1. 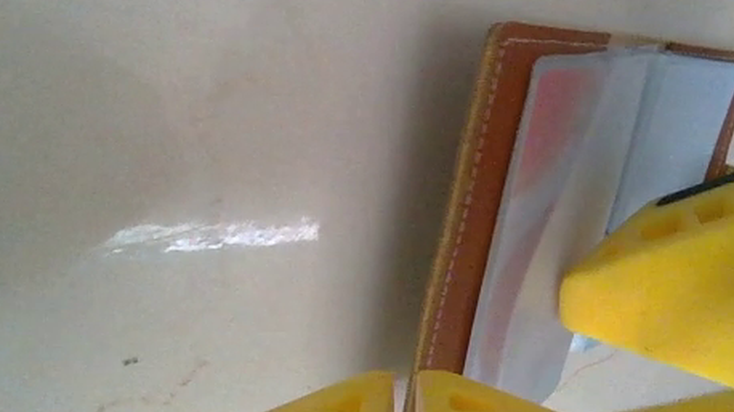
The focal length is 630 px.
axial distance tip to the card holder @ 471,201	4.3 centimeters
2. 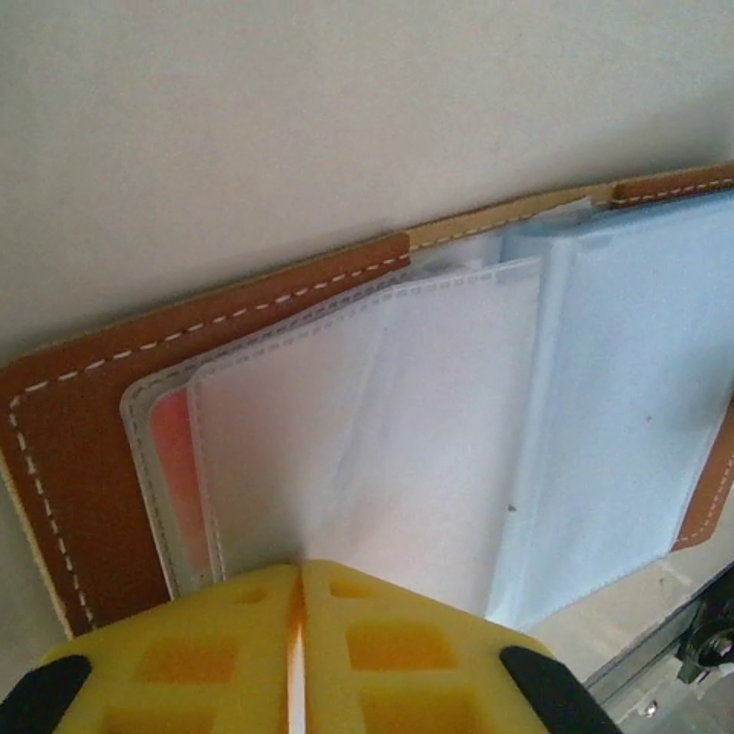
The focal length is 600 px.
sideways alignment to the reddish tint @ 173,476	left: 1.5 centimeters
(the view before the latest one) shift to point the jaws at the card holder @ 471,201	right: 1.4 centimeters / up: 1.0 centimeters
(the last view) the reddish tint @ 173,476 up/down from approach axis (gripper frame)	up: 2.9 centimeters
